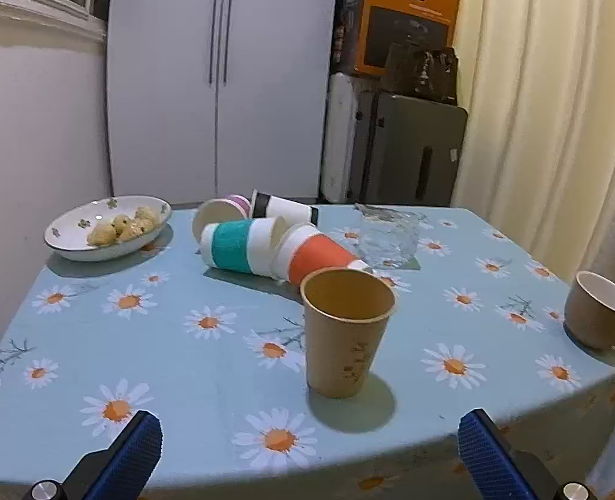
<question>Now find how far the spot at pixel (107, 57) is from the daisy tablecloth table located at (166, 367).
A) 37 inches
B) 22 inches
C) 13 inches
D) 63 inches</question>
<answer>D</answer>
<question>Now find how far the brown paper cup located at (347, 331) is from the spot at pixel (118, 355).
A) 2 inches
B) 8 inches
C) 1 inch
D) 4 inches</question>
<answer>B</answer>
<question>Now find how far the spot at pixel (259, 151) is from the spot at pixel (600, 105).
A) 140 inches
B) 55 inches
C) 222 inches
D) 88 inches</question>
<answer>B</answer>
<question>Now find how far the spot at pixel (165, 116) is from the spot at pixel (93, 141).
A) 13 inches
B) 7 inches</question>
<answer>A</answer>
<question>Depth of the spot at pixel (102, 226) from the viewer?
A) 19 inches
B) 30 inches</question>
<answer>A</answer>
